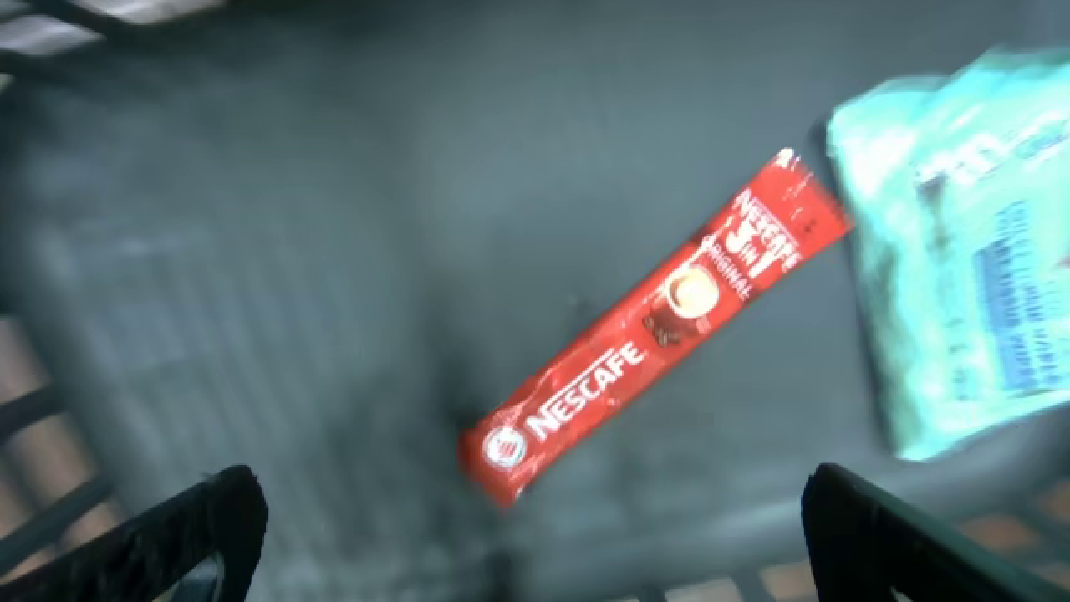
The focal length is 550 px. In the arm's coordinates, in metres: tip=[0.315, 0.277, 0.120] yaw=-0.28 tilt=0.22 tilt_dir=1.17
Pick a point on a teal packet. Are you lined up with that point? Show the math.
Teal packet: at (948, 144)
Going straight down, the gripper lands at: (527, 330)
Error right in the picture ≈ 0.132 m
Error up in the picture ≈ 0.064 m
Picture right, in the arm's axes = (cos(yaw), sin(yaw)) = (cos(-0.28), sin(-0.28)) = (0.961, -0.276)
Picture up, in the arm's axes = (-sin(yaw), cos(yaw)) = (0.276, 0.961)
Move = error right * picture right + error up * picture up = 0.132 * (0.961, -0.276) + 0.064 * (0.276, 0.961) = (0.145, 0.025) m
Goal = tip + move = (0.315, 0.277) + (0.145, 0.025) = (0.460, 0.302) m
Distance to move = sqrt(0.145^2 + 0.025^2) = 0.147 m
Lined up (within 0.02 m)? 0.147 >= 0.02, so no
